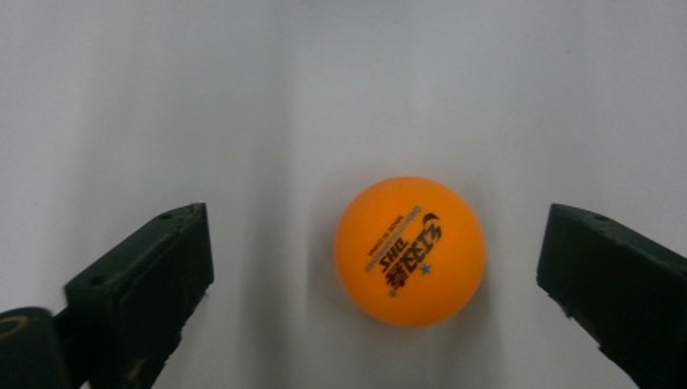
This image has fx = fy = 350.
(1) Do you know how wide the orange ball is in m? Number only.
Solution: 0.036
